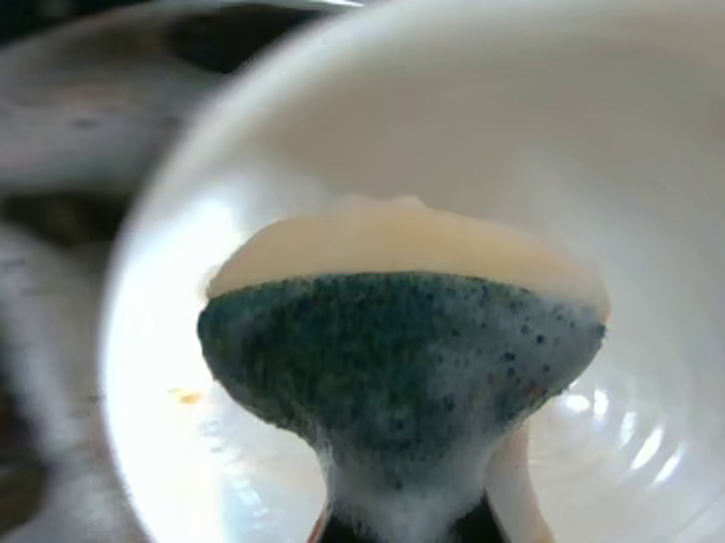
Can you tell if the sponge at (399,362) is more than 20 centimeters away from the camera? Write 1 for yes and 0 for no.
0

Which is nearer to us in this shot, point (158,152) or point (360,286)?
point (360,286)

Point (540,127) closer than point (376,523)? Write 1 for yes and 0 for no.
0

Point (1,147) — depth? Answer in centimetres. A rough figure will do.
approx. 14 centimeters

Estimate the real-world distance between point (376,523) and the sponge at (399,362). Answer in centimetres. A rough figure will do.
approx. 2 centimeters

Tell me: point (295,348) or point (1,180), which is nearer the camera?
point (295,348)

